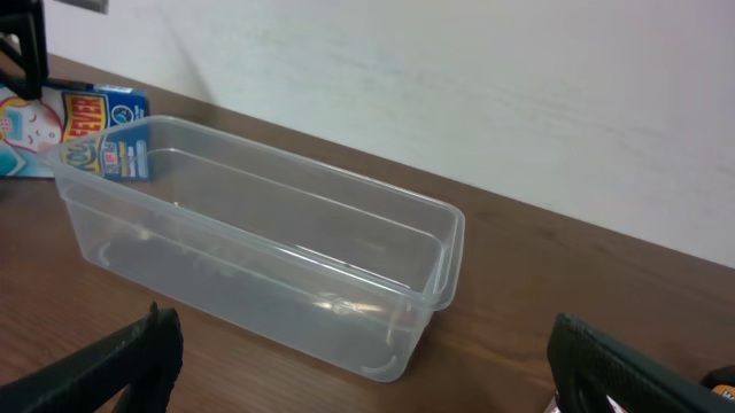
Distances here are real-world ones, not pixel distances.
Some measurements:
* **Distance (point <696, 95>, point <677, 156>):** 7.9 cm
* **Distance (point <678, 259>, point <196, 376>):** 62.9 cm
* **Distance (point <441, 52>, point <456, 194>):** 20.9 cm
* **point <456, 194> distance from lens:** 57.0 cm
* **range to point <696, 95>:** 45.5 cm
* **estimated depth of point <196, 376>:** 25.3 cm
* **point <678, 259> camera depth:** 52.8 cm
